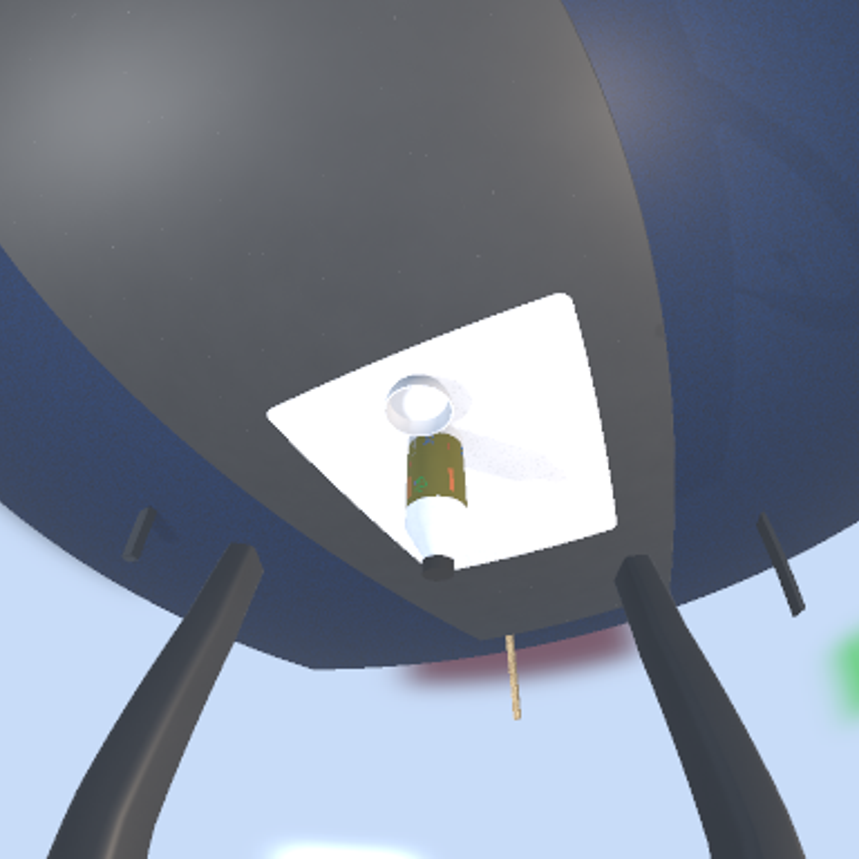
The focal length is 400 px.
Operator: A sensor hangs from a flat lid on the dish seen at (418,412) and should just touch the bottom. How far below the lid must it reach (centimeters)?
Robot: 1.8
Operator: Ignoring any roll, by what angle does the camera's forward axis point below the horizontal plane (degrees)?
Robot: 45
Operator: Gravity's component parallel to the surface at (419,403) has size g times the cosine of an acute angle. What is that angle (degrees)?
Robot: 90
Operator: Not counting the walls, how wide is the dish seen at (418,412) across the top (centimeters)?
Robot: 6.6
